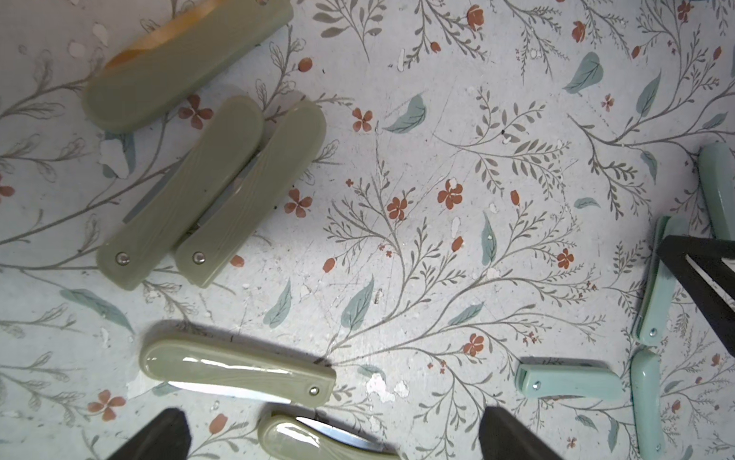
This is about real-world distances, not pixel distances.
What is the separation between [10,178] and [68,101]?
39 mm

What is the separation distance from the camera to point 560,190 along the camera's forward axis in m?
0.223

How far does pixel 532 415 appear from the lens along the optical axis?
23.4cm

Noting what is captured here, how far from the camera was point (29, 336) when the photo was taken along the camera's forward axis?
130 millimetres

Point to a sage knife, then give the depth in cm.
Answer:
[331,451], 17.8 cm

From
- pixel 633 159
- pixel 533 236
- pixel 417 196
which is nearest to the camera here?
pixel 417 196

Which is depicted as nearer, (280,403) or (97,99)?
(97,99)

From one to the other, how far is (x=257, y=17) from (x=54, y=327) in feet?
0.537

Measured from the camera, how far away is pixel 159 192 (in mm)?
140

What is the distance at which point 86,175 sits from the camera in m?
0.134

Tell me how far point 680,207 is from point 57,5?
39.6 centimetres

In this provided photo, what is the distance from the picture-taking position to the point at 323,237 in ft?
0.565

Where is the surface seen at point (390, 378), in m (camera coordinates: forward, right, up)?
(0.194, 0.013, -0.086)

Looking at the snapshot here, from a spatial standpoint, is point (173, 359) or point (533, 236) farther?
point (533, 236)

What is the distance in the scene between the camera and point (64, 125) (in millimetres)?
130

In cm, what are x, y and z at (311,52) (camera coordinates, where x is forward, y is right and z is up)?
(16.2, -2.9, 8.3)

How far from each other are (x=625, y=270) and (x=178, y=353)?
301mm

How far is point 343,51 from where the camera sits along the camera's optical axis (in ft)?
0.550
